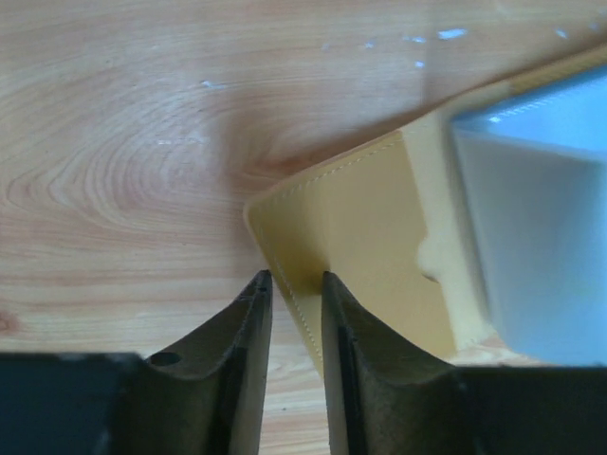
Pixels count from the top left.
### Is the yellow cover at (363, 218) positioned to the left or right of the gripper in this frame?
right

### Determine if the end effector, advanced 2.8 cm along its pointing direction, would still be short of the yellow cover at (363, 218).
no

